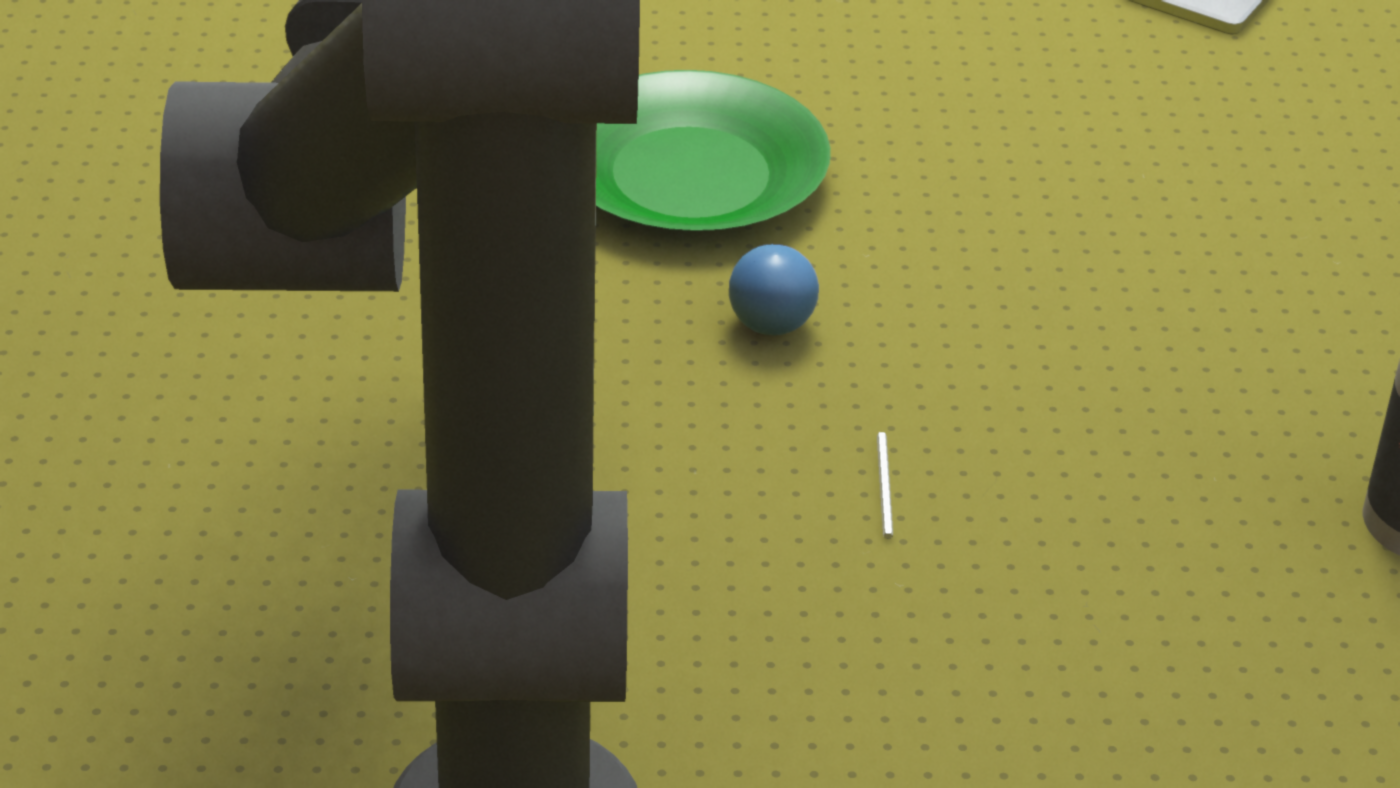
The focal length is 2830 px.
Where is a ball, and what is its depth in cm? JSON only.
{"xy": [773, 289], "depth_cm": 160.8}
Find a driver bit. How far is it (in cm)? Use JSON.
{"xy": [884, 486], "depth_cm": 153.8}
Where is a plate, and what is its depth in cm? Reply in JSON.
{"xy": [709, 153], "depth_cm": 177.5}
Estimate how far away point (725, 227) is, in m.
1.685
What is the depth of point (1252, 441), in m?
1.584
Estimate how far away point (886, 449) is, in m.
1.564
